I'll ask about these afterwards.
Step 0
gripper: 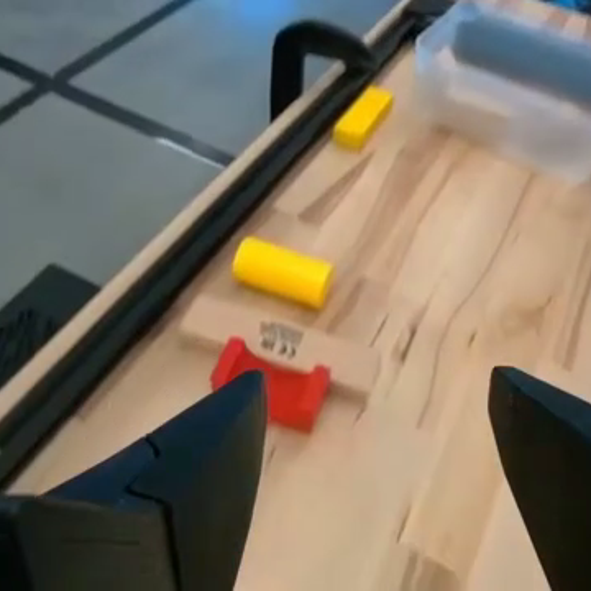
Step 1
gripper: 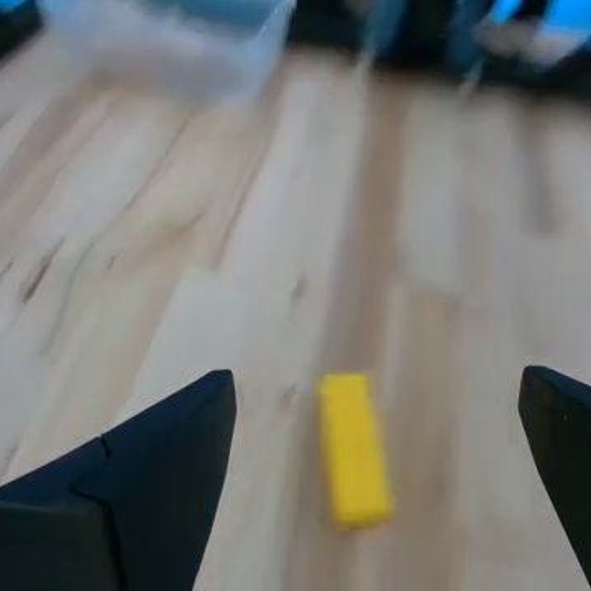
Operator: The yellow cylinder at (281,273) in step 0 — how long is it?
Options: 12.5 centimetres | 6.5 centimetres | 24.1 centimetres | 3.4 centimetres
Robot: 6.5 centimetres
